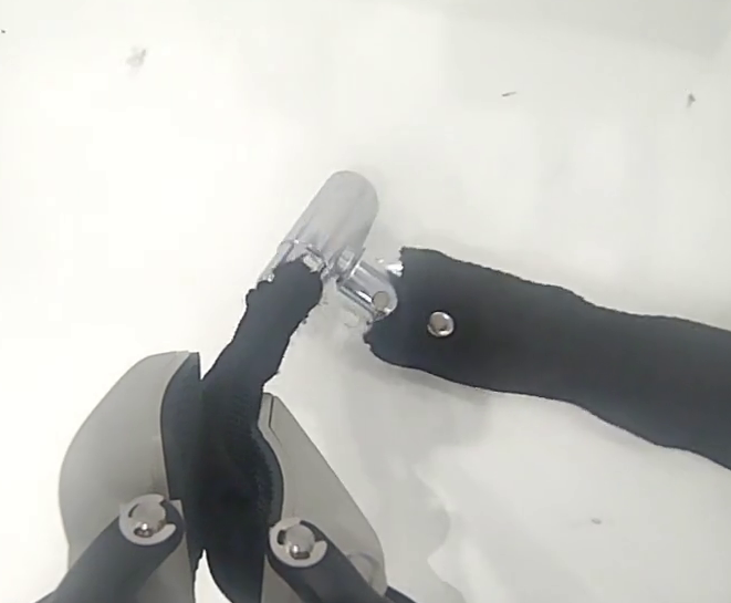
the surface at [554, 522] z-depth: 16.5 centimetres.
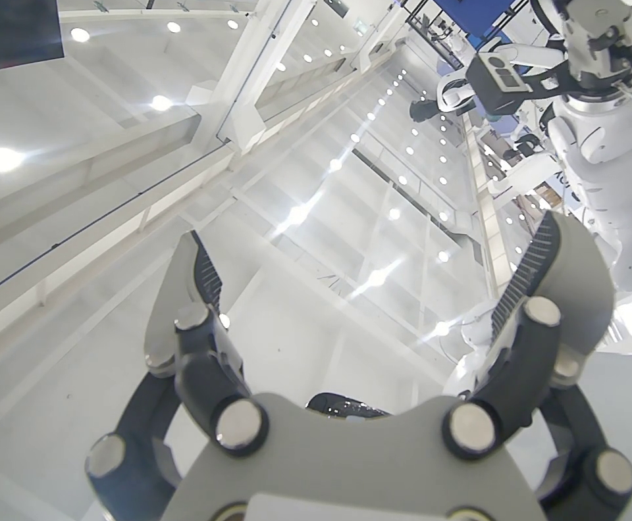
the surface at [444, 275] z-depth: 557.2 centimetres.
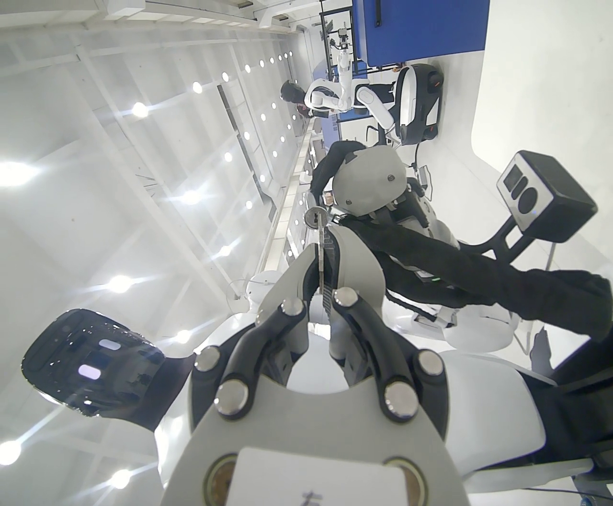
the surface at [493, 126] z-depth: 48.3 centimetres.
